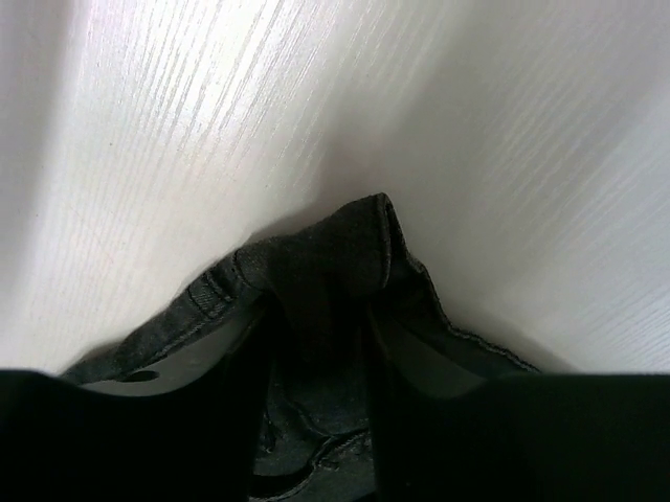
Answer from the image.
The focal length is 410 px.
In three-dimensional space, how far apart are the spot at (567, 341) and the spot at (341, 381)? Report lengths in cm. around 9.0 cm
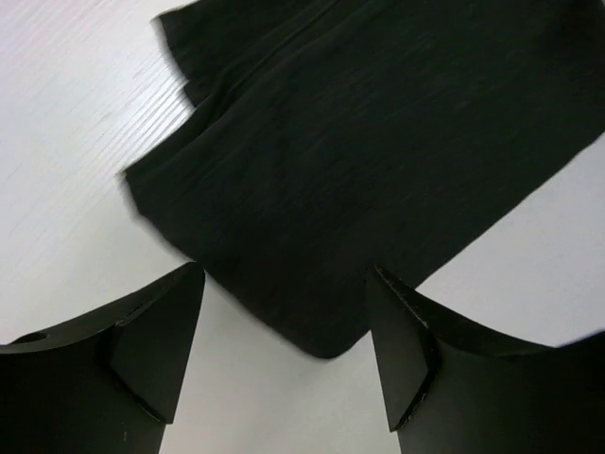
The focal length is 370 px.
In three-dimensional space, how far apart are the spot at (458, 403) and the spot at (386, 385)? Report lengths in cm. around 5.9 cm
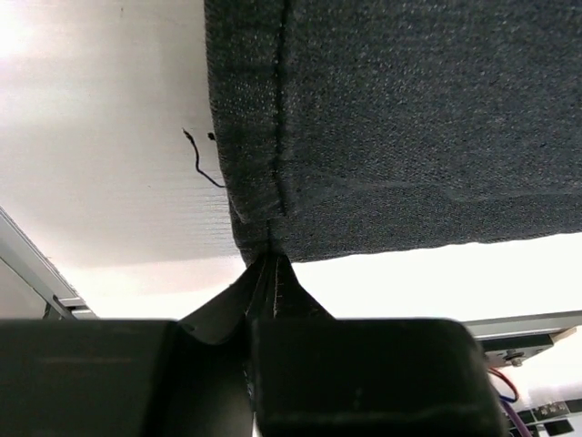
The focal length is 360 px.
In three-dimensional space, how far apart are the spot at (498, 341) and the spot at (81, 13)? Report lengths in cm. around 36.5 cm
